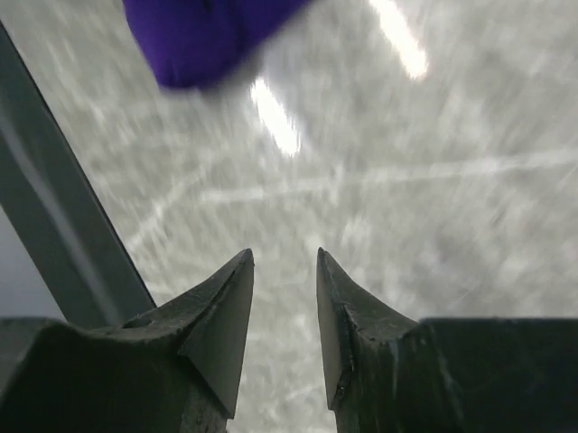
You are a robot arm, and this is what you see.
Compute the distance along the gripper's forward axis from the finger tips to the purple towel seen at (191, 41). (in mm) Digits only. 165
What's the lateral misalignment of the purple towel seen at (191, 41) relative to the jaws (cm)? left 6.8
